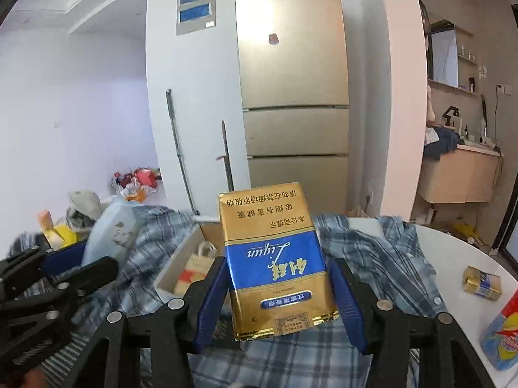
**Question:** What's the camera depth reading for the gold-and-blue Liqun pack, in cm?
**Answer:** 10.4 cm

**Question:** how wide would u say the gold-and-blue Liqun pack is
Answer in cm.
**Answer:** 5.0 cm

